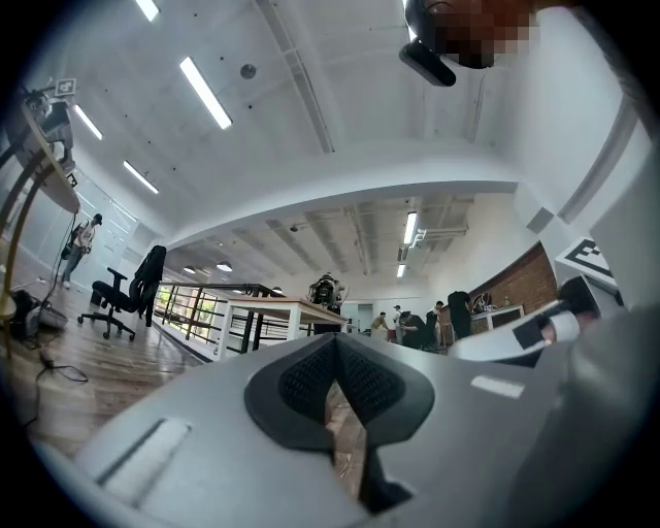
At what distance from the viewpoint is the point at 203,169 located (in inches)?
155.04

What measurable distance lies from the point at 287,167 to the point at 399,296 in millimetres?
7739

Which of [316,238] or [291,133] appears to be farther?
[316,238]

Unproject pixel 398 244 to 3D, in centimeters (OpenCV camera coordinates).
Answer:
(273.7, -64.9, 646.9)

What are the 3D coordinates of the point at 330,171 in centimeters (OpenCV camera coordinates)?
(-11.2, -183.7, 296.8)

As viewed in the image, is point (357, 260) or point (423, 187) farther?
point (357, 260)

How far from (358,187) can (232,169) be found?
14.358 ft

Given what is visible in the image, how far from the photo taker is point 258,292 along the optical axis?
7.425ft

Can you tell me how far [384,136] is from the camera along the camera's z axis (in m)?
2.936

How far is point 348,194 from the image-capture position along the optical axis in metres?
2.615

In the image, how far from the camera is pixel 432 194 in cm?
237.6

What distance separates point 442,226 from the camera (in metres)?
4.821

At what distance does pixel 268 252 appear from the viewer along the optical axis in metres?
7.900

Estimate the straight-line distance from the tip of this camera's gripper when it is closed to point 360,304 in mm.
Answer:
9011

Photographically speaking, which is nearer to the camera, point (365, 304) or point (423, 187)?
point (423, 187)

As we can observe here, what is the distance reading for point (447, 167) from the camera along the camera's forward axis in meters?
2.187

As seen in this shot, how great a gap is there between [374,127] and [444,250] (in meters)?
5.493

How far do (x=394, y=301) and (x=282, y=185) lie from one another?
7506 millimetres

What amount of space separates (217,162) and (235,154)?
863mm

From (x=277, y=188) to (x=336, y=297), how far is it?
9.161 feet

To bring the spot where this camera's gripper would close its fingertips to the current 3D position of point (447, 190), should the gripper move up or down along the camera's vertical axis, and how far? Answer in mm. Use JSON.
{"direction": "up", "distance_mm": 1270}

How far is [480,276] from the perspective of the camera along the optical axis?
3676 mm

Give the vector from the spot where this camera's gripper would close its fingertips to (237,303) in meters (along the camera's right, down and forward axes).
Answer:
(-1.111, 0.442, 1.427)

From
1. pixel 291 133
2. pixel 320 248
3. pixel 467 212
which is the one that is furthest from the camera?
pixel 320 248

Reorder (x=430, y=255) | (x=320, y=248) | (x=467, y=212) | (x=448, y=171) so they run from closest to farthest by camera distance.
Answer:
(x=448, y=171), (x=467, y=212), (x=430, y=255), (x=320, y=248)

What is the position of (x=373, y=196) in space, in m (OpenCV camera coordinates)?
(0.677, -1.132, 2.609)

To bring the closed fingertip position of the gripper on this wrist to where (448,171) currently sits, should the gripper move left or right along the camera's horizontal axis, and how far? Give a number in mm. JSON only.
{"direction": "right", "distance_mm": 1957}
